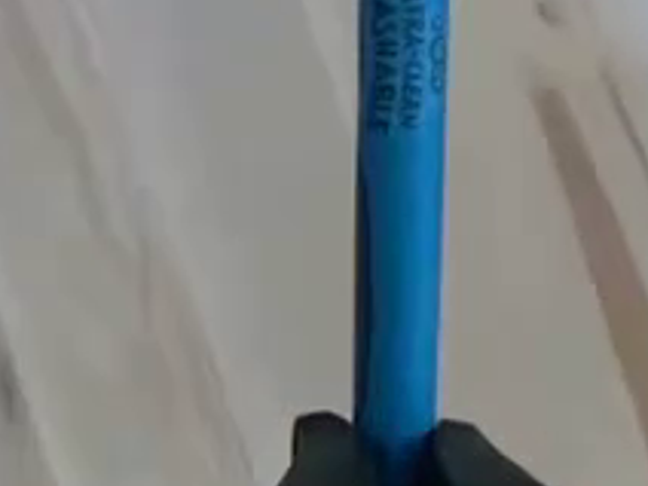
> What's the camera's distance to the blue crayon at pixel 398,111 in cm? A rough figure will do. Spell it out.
nine centimetres
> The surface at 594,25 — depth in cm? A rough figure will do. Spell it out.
twenty-four centimetres
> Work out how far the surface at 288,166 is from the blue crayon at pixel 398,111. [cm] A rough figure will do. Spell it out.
fourteen centimetres
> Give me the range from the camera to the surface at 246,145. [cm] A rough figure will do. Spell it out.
twenty-three centimetres
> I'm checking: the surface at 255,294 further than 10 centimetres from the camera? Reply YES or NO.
YES
